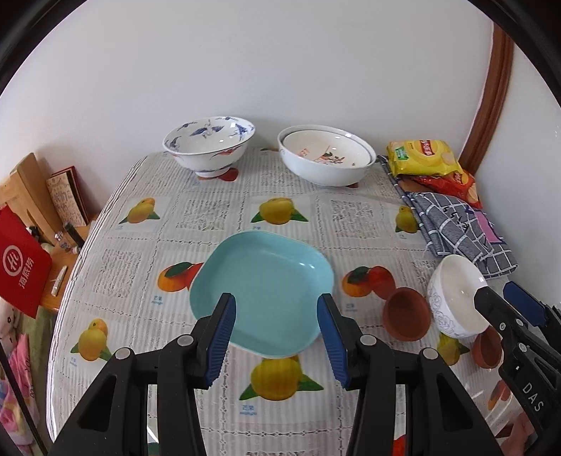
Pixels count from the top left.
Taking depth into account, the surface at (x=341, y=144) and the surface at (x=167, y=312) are 47 centimeters apart.
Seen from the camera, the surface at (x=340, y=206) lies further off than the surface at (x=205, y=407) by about 21 centimeters.
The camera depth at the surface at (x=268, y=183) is 41 centimeters.
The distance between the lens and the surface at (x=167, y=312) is 23 centimeters.
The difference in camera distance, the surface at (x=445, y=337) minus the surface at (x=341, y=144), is -25 centimeters.
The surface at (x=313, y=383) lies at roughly 19 centimeters from the camera.
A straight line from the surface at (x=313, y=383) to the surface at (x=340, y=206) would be 28 centimeters long.
